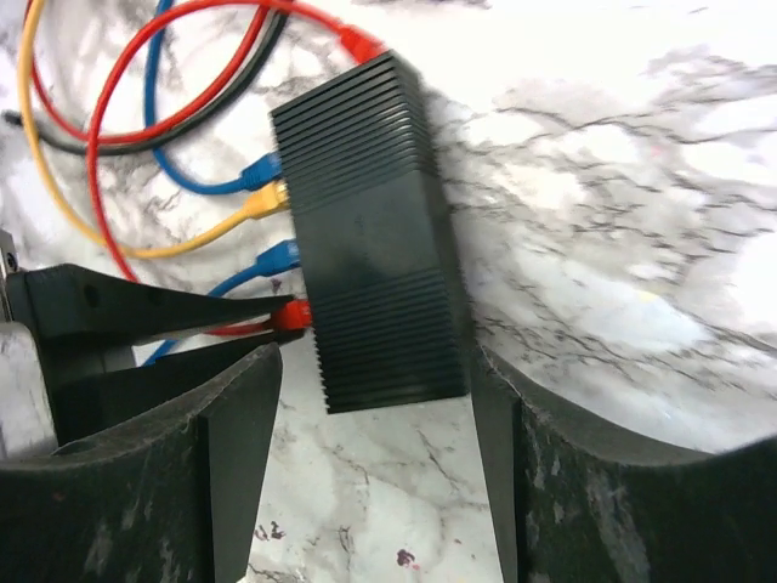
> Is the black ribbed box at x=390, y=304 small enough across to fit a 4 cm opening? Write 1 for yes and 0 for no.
0
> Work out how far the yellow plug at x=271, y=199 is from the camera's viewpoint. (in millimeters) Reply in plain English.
In this image, the depth of the yellow plug at x=271, y=199 is roughly 234 mm.
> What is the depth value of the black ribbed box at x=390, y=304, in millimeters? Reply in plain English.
Looking through the camera, the black ribbed box at x=390, y=304 is about 200 mm away.
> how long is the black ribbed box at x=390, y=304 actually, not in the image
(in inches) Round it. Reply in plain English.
The true length of the black ribbed box at x=390, y=304, not its pixel size, is 6 in.
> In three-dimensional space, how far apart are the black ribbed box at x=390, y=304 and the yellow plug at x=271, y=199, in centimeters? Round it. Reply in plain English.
A string stretched from the black ribbed box at x=390, y=304 to the yellow plug at x=271, y=199 would measure 8 cm.
